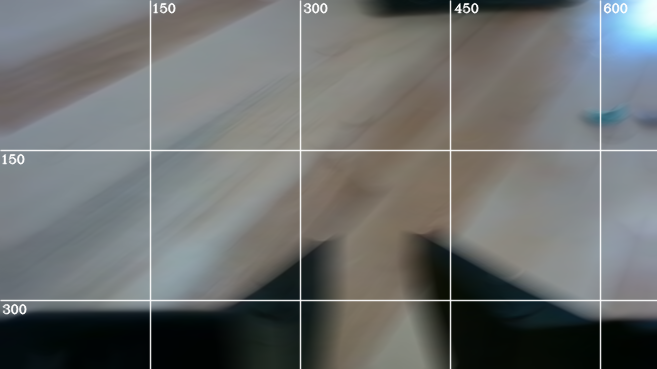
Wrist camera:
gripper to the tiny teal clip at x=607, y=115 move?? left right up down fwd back Right: 18.4 cm, then up: 1.9 cm, then forward: 16.4 cm
